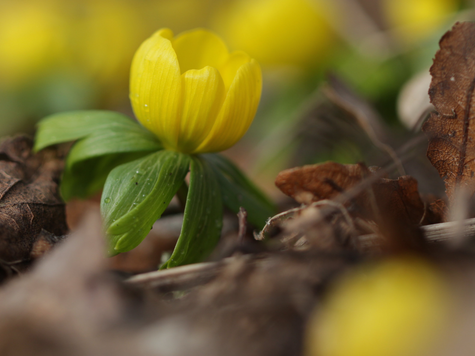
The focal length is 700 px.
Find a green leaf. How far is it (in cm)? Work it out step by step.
Pixel: (94, 146)
Opposite edges: (36, 149), (156, 138)
Size in the image = √((156 - 36)² + (149 - 138)²) = 121 px
True size ≈ 2.4 cm
Distance from the camera = focal length × true size / size in the image = 700 × 2.4 / 121 = 13.9 cm
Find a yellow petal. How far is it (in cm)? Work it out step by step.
Pixel: (156, 86)
Opposite edges: (153, 35), (166, 145)
Size in the image = √((166 - 153)² + (145 - 35)²) = 111 px
True size ≈ 2.1 cm
Distance from the camera = focal length × true size / size in the image = 700 × 2.1 / 111 = 13.2 cm
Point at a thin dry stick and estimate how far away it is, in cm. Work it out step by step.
Pixel: (346, 193)
Opposite edges: (256, 239), (424, 137)
Size in the image = √((424 - 256)² + (239 - 137)²) = 197 px
True size ≈ 3.1 cm
Distance from the camera = focal length × true size / size in the image = 700 × 3.1 / 197 = 11.0 cm
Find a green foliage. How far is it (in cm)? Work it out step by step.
Pixel: (147, 183)
Opposite edges: (37, 134), (261, 227)
Size in the image = √((261 - 37)² + (227 - 134)²) = 243 px
True size ≈ 4.7 cm
Distance from the camera = focal length × true size / size in the image = 700 × 4.7 / 243 = 13.5 cm
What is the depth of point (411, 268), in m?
0.095
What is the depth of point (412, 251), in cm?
9.6
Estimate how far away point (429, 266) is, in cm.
9.5
